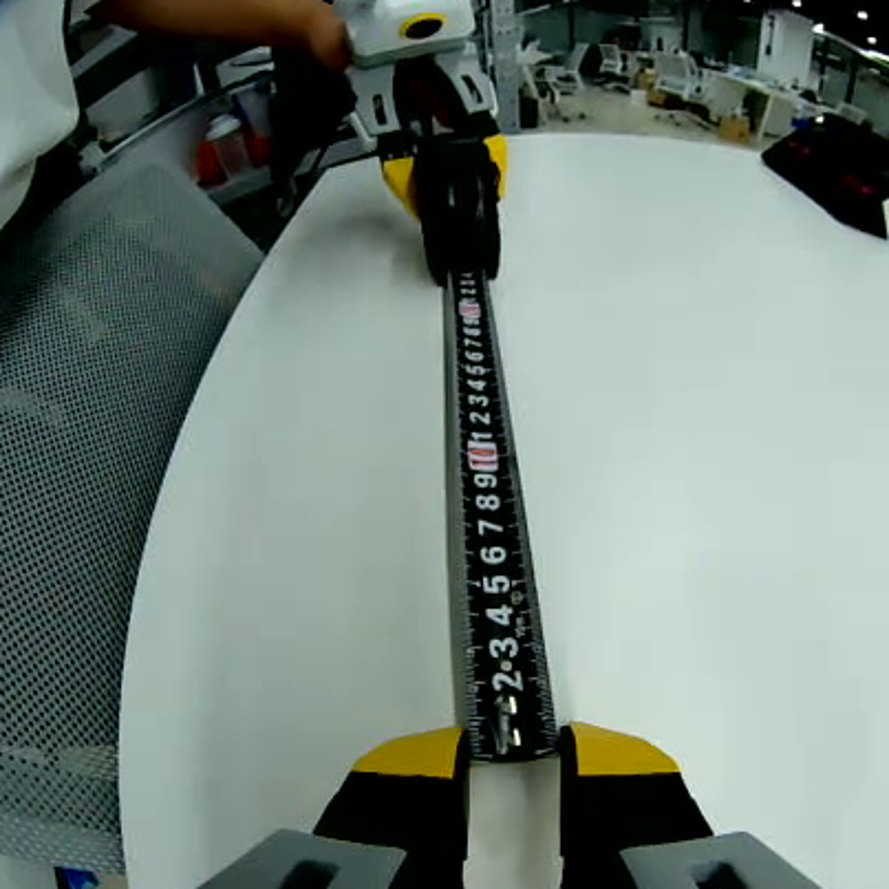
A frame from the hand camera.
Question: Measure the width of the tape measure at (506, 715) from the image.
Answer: 2.5 centimetres

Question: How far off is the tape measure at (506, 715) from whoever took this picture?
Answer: 11.2 centimetres

